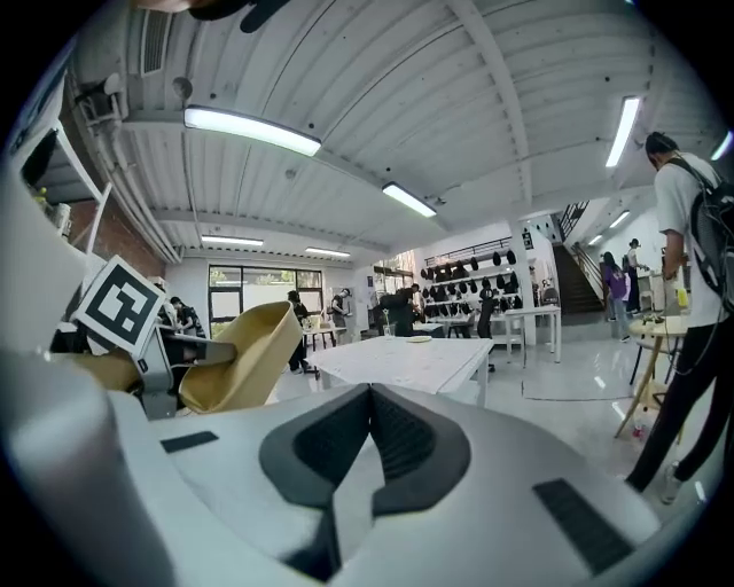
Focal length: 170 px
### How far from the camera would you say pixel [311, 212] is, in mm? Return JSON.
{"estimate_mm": 3067}

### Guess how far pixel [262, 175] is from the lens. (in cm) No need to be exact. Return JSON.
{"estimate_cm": 189}

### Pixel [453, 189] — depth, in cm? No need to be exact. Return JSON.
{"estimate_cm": 258}

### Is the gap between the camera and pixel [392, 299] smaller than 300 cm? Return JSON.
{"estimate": true}

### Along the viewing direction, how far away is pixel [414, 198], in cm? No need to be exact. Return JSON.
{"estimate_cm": 234}

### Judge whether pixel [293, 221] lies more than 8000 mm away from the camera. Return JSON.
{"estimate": false}

